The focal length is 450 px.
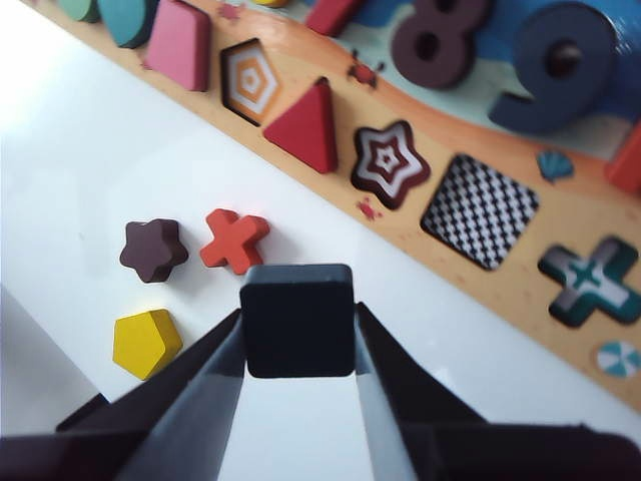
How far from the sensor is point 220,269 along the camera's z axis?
231mm

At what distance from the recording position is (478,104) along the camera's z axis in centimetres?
15.9

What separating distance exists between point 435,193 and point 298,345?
9.2 cm

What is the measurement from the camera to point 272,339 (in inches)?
4.46

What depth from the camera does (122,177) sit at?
25.0 cm

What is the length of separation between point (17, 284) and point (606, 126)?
1.032 feet

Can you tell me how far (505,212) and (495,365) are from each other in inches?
2.50

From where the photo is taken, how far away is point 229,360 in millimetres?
98

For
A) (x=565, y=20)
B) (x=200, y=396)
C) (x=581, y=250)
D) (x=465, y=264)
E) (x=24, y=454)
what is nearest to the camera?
(x=24, y=454)

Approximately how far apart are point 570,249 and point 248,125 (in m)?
0.146

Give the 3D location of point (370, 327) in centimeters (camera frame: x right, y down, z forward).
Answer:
(1.0, 2.0, 10.1)

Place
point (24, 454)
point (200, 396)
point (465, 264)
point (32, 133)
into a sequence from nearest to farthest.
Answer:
point (24, 454), point (200, 396), point (465, 264), point (32, 133)

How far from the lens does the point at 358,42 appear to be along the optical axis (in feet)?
0.578

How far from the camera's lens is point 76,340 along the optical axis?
0.261 metres

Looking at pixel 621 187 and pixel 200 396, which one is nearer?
pixel 200 396

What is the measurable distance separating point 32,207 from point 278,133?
0.174 m

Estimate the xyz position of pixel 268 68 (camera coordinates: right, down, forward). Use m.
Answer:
(-0.025, -0.075, 0.202)

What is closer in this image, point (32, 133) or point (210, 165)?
point (210, 165)

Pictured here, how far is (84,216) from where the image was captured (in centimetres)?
25.9

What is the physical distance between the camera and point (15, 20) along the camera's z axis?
27.9 cm

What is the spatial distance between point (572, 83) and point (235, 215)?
0.152 metres

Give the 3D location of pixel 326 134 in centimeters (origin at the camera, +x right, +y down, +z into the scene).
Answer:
(0.0, -4.3, 18.8)
